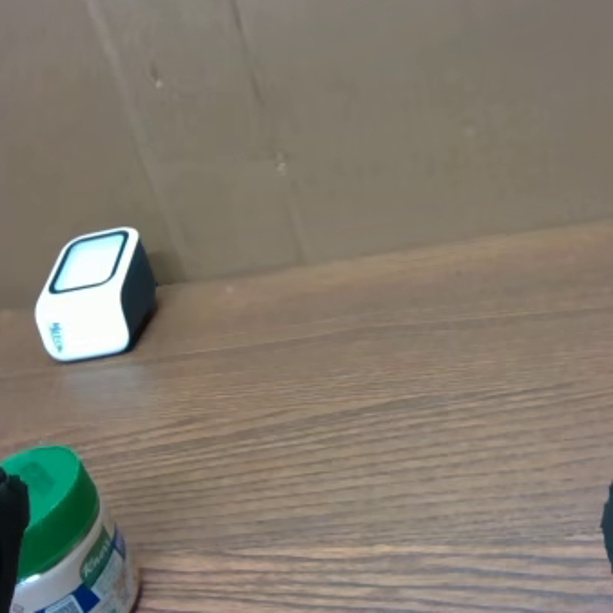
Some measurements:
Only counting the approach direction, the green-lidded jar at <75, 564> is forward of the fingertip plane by 11.5 centimetres.
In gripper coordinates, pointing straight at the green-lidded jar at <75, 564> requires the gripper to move down.
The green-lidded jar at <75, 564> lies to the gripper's left.
